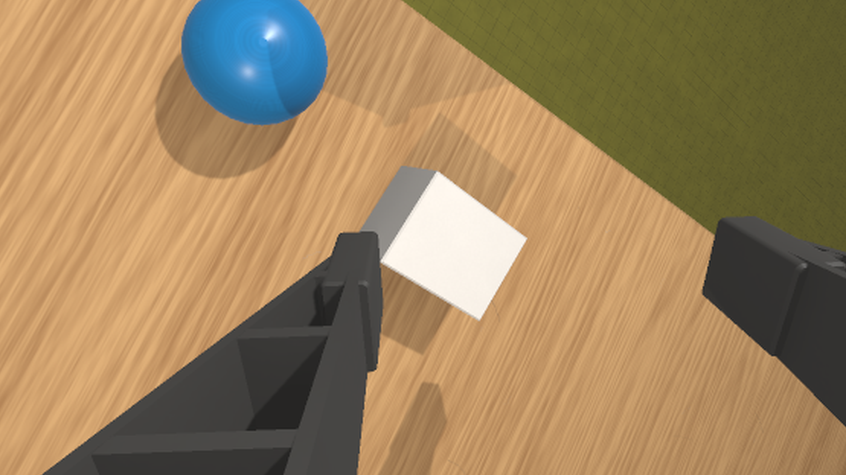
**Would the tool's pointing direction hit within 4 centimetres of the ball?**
nope

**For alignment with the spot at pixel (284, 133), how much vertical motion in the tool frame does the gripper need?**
up 1.4 centimetres

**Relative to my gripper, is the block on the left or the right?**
left

